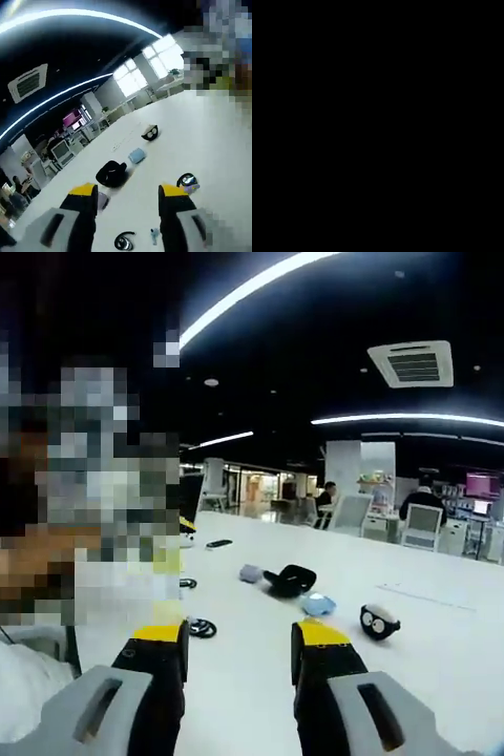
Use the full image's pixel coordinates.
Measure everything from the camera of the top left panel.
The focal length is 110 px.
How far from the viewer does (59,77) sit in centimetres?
265.2

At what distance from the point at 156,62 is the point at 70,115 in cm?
398.0

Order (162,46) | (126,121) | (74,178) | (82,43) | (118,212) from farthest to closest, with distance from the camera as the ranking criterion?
(162,46), (82,43), (126,121), (74,178), (118,212)

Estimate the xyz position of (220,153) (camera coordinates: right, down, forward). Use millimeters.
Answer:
(206, 57, 170)

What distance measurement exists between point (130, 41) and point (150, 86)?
7.532 feet

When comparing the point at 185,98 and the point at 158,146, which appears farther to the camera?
the point at 185,98

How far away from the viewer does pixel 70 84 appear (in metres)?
3.554

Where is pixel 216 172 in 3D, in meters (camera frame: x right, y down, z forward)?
(0.174, 0.084, 0.145)

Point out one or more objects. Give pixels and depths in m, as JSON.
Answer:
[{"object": "black open earbud case", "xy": [112, 173], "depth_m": 0.301}, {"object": "long white table", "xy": [203, 152], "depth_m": 0.210}, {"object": "small pale-blue rounded case", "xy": [136, 155], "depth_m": 0.341}]

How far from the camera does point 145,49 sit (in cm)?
402.4

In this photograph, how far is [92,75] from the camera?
424.4 centimetres

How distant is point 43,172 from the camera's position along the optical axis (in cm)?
120.0

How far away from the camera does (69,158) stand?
232.3 cm

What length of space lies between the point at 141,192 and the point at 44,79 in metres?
2.883

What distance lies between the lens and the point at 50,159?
82.81 inches

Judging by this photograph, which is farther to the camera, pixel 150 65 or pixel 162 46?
pixel 150 65

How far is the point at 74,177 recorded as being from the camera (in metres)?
0.520

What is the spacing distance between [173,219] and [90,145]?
1022 mm
